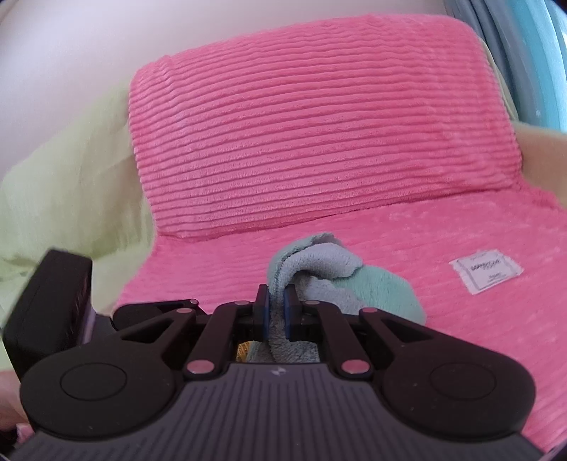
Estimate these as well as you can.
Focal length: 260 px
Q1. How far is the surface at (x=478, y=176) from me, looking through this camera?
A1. Approximately 41.7 centimetres.

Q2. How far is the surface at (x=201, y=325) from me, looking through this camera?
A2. Approximately 8.2 centimetres.

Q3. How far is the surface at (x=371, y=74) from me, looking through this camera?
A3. Approximately 40.1 centimetres.

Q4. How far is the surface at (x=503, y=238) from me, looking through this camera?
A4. Approximately 27.0 centimetres.

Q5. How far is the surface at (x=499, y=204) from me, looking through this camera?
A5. Approximately 35.8 centimetres.

